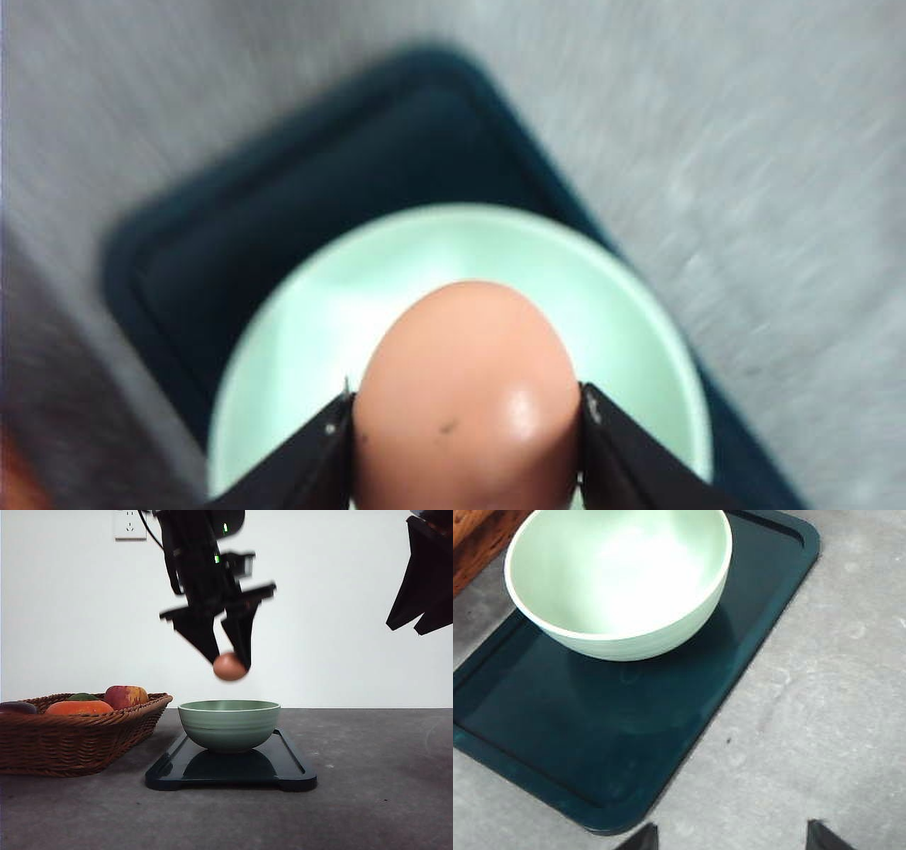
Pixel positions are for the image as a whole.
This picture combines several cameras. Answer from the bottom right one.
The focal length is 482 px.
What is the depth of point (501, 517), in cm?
35.3
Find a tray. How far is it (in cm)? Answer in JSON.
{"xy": [626, 734], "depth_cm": 29.7}
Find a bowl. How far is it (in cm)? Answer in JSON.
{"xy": [620, 567], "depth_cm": 33.6}
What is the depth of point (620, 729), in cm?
29.9
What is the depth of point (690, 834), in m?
0.271
